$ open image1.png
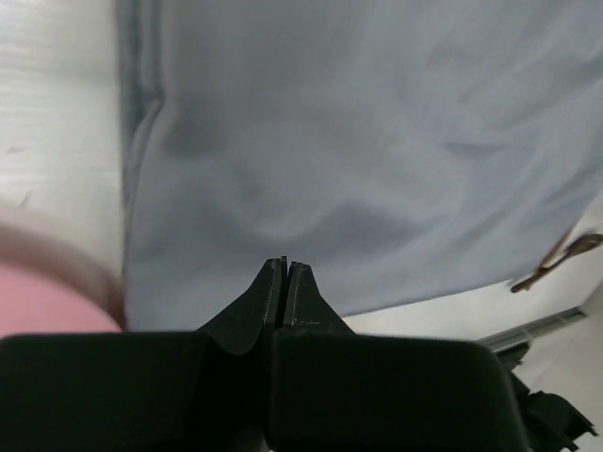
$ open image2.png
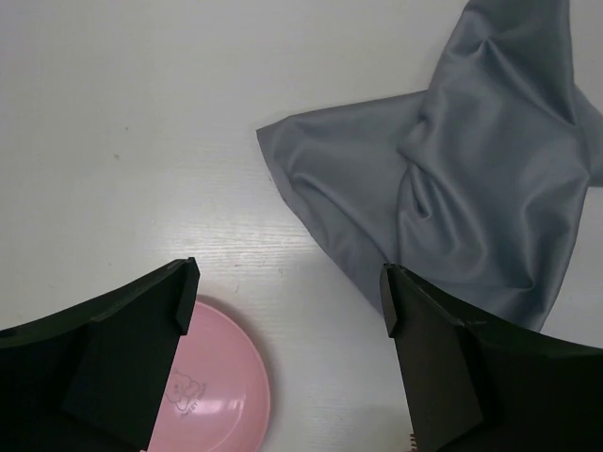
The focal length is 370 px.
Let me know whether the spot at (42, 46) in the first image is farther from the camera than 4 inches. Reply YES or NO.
YES

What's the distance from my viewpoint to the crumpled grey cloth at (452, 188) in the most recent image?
14.5 inches

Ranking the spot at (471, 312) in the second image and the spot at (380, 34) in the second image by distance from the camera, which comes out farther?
The spot at (380, 34) in the second image

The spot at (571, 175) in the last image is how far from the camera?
14.1 inches

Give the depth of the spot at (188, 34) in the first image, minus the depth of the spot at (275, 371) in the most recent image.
-8.5 inches

